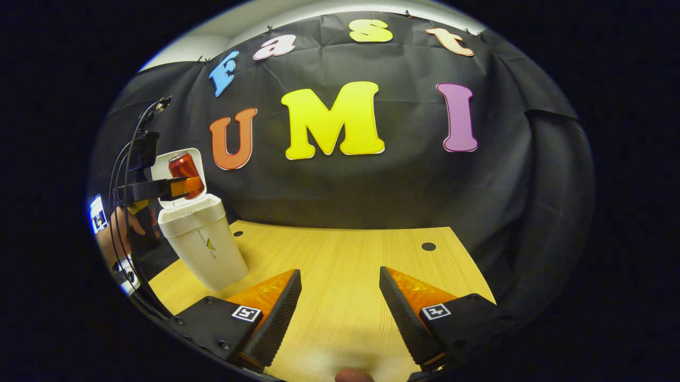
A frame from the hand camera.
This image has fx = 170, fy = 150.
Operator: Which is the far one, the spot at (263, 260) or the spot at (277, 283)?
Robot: the spot at (263, 260)
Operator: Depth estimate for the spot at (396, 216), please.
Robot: 625 millimeters
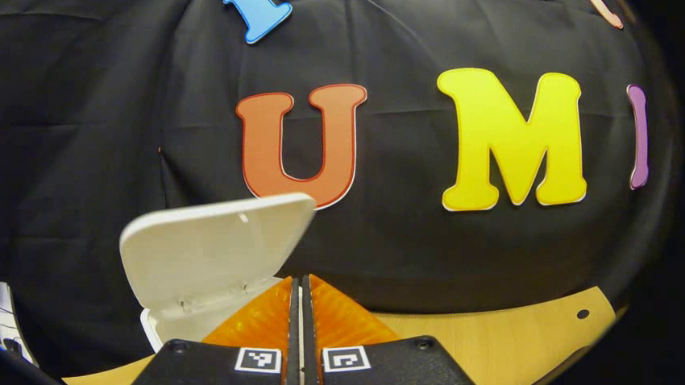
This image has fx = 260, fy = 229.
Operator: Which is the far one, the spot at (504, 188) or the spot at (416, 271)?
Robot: the spot at (416, 271)
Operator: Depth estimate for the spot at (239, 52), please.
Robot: 541 millimeters
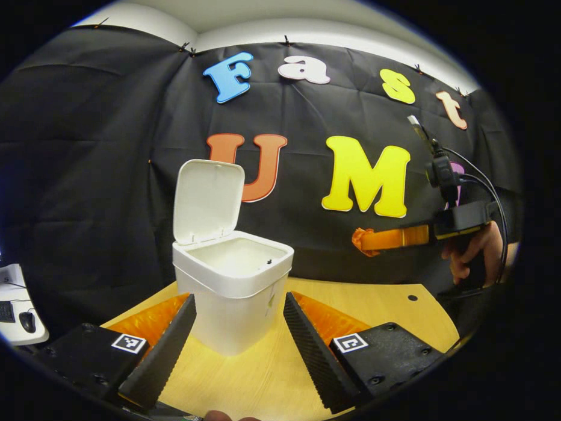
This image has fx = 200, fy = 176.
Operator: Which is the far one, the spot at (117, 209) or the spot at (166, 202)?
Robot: the spot at (166, 202)
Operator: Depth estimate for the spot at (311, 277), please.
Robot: 725 millimeters
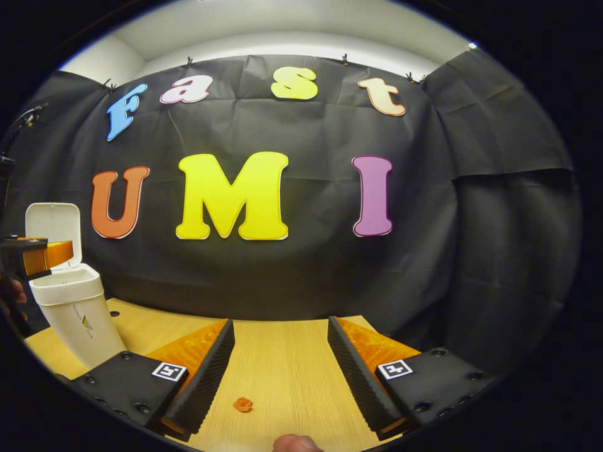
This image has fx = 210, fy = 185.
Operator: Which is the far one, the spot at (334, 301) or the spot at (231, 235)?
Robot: the spot at (334, 301)
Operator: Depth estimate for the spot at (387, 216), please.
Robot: 645 millimeters
